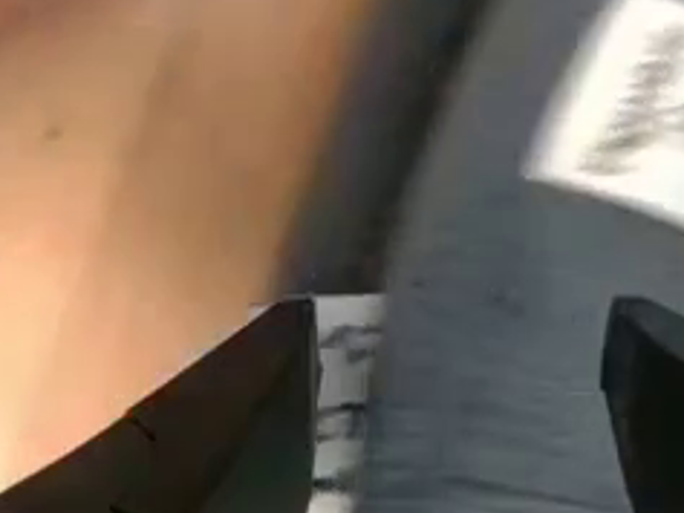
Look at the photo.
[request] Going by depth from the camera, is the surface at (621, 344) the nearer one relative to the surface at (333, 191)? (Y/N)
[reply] Y
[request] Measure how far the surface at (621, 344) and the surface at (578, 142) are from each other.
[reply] 1.3 inches
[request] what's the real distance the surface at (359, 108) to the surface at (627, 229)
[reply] 1.6 inches
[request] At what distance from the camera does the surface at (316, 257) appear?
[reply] 4.9 inches
